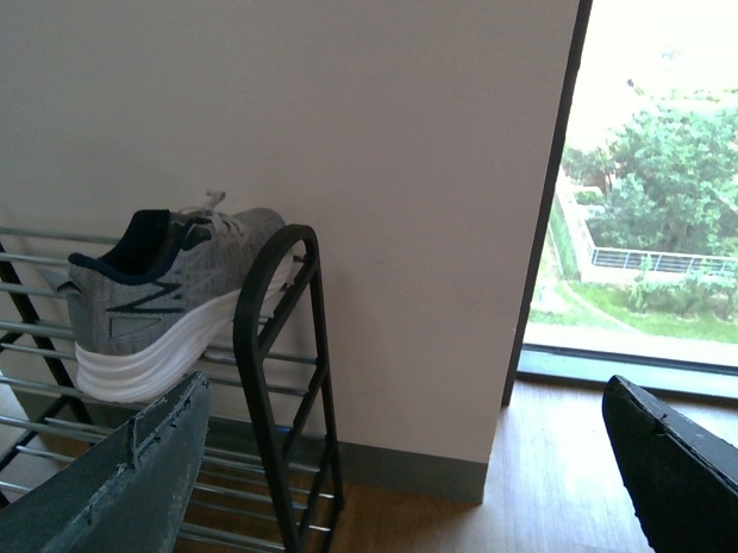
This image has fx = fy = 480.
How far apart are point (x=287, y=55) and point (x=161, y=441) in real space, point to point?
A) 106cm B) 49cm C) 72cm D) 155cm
B) 49cm
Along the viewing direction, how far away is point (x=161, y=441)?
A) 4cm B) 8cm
B) 8cm
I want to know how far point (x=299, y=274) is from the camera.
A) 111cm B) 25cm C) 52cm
C) 52cm
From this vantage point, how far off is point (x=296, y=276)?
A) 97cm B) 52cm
B) 52cm
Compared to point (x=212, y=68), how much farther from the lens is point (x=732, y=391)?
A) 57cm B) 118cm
A) 57cm
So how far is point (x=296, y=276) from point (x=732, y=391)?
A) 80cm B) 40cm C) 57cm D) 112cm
D) 112cm
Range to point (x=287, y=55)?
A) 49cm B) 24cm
A) 49cm
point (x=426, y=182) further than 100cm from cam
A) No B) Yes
A) No
